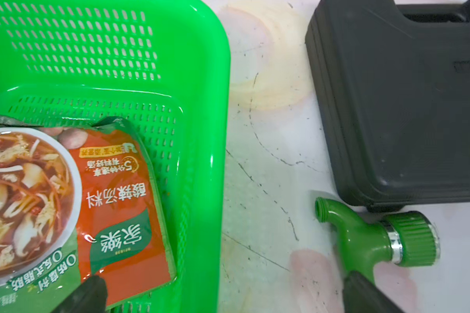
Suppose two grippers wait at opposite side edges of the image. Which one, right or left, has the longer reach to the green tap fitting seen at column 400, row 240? left
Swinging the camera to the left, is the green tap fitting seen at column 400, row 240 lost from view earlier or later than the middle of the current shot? earlier
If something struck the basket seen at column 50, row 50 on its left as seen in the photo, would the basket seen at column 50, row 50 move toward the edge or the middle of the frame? the middle
